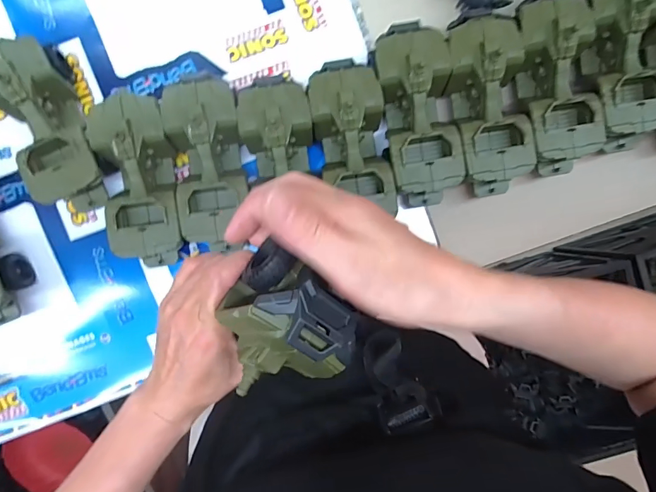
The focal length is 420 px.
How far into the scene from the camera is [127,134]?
1.434 ft

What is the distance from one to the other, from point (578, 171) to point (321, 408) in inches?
22.11

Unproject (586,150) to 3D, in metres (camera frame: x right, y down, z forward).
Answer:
(0.280, -0.103, 0.452)

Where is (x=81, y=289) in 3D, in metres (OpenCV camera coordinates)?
(-0.315, 0.056, 0.531)

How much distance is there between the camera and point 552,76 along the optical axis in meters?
0.465

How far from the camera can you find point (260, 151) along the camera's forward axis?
491mm

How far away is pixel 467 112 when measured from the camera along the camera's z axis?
0.493 m

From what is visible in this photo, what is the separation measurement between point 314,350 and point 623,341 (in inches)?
7.45

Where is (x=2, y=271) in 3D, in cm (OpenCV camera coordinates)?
(-37.3, 3.0, 47.7)

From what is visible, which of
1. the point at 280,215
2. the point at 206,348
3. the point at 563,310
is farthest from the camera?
the point at 206,348

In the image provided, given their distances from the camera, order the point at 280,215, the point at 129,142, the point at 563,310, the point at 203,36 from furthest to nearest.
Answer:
the point at 203,36, the point at 129,142, the point at 563,310, the point at 280,215

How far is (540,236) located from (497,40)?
1.294ft

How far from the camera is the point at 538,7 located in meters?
0.450

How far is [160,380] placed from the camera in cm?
28.8

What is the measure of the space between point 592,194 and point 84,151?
691 millimetres

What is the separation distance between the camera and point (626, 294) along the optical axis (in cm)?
26.5

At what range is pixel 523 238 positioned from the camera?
0.747 m

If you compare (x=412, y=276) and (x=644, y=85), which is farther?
(x=644, y=85)

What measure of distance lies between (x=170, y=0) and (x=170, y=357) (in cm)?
44.0

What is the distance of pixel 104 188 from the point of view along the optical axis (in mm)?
491

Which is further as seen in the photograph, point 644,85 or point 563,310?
point 644,85

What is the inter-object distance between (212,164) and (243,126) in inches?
2.12
